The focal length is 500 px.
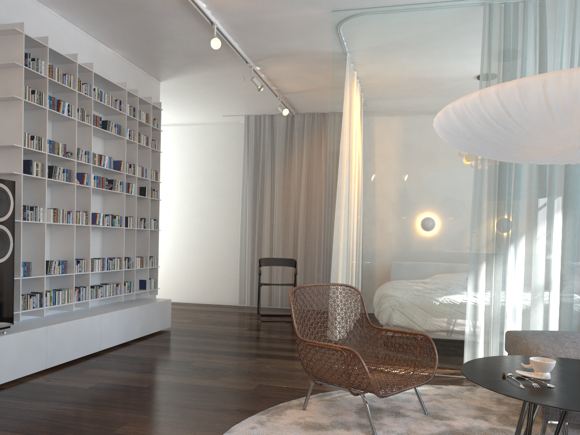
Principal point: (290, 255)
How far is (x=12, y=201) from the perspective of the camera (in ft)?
10.7

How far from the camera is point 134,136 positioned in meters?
4.92

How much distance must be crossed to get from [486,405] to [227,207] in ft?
17.5

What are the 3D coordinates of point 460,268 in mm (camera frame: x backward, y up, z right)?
(-3721, -97, 1268)

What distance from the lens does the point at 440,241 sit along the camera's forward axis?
375 centimetres

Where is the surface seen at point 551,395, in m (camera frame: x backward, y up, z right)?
(-1.70, -0.47, 0.89)

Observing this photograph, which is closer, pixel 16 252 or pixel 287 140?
pixel 16 252

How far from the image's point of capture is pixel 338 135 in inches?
154

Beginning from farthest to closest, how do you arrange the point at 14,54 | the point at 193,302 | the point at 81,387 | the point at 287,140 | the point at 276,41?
the point at 193,302 → the point at 287,140 → the point at 276,41 → the point at 14,54 → the point at 81,387

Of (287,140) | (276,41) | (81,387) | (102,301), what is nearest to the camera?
(81,387)

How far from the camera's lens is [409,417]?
110 inches

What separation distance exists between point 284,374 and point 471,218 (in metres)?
1.79

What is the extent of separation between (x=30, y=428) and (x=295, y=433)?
134 cm

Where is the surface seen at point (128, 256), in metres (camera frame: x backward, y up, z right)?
(-4.96, -0.02, -1.60)

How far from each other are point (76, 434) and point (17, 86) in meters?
2.43

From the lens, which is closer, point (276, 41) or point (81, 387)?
point (81, 387)

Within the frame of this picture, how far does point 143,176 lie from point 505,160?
3553 mm

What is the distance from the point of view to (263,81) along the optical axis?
18.4 feet

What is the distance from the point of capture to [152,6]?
3913mm

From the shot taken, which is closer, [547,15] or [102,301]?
[547,15]

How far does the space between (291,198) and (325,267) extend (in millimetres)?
3241

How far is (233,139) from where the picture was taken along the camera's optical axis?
24.9 feet

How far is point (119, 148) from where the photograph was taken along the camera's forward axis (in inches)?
187
